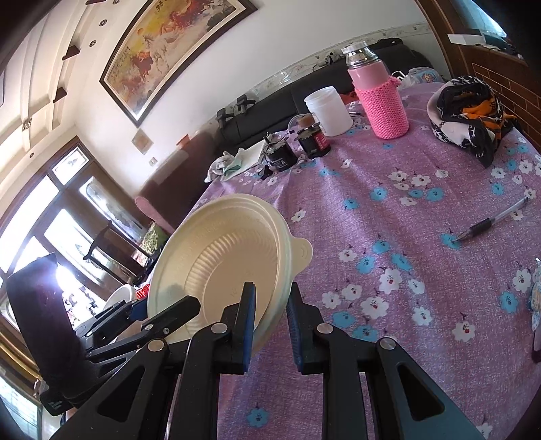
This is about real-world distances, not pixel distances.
From the spot at [354, 275] to the spot at [418, 199] it is 12.5cm.
Looking at the spot at [314, 130] and the spot at [418, 199], what sits nearer the lens is the spot at [418, 199].
The 3D distance between the spot at [249, 205] and the spot at [132, 345] comes to 14.0cm.
The camera's distance to the spot at [323, 173] comes out to 35.0cm.
Of the two, the spot at [354, 275] and the spot at [132, 345], the farther is the spot at [354, 275].
The spot at [249, 205] appears at a camera distance of 16.6cm.
The estimated depth of the spot at [270, 372] from the camera is 17.5cm.
